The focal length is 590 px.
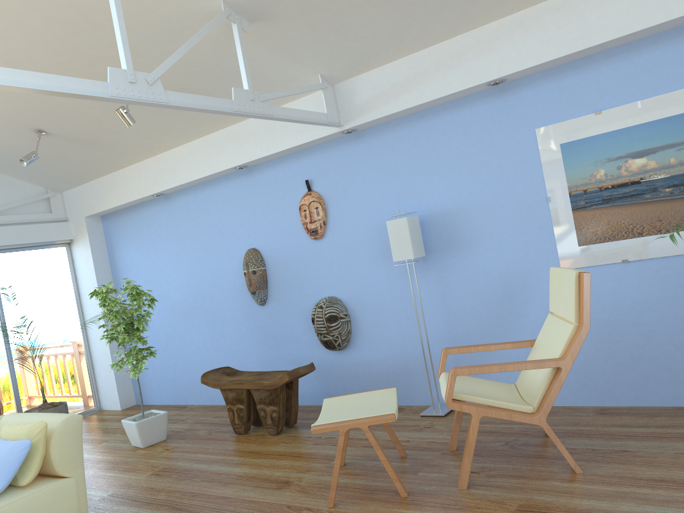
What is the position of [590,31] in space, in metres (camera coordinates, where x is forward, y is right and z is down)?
(3.44, 1.44, -1.31)

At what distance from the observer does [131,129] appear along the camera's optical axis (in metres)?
5.31

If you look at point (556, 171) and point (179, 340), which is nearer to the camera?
point (556, 171)

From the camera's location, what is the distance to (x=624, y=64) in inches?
139

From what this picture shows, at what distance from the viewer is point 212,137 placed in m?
5.33

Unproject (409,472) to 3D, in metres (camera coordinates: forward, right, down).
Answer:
(3.33, 0.38, 1.22)

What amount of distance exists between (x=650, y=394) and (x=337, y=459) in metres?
2.03

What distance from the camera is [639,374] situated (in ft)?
12.1

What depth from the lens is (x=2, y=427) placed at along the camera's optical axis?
141 inches

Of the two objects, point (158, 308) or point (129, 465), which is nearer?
point (129, 465)

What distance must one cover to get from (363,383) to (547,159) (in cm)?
230

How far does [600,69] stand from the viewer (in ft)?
11.9

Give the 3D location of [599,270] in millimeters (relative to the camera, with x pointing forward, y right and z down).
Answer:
(3750, 1630, 91)

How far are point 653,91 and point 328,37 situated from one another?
80.4 inches

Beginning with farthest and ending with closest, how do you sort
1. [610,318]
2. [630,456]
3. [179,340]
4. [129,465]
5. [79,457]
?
1. [179,340]
2. [129,465]
3. [610,318]
4. [79,457]
5. [630,456]

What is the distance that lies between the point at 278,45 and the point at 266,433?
290 cm

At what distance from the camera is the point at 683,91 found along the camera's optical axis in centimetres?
338

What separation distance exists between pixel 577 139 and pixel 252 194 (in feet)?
9.30

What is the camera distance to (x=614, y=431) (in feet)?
11.1

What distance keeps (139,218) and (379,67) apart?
3374 mm

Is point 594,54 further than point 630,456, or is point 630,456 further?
point 594,54

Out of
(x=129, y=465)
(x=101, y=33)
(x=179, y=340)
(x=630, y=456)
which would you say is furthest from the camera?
(x=179, y=340)

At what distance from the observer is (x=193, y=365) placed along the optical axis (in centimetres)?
614
